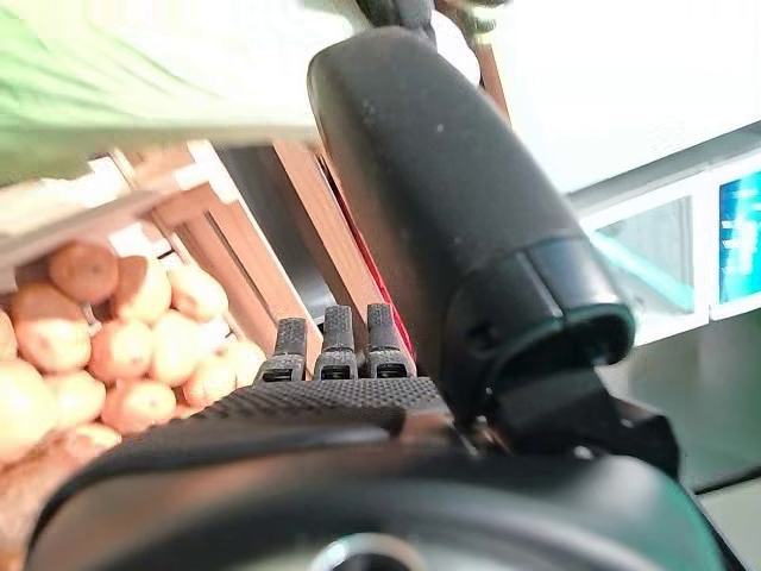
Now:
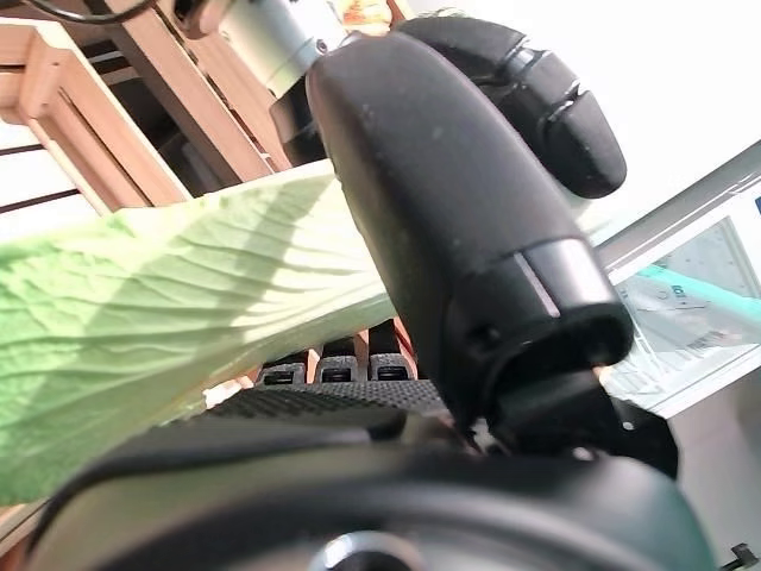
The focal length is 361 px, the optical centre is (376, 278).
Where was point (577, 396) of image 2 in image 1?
on the gripper
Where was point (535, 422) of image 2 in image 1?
on the gripper
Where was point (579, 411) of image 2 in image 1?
on the gripper
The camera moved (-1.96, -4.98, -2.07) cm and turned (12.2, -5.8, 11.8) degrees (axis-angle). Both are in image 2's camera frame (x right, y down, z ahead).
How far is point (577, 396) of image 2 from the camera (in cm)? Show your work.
Match in image 1: it moves with the camera, so can't triangulate
Estimated depth ~ 5.9 cm
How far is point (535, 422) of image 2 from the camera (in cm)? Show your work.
Match in image 1: it moves with the camera, so can't triangulate
Estimated depth ~ 6.0 cm
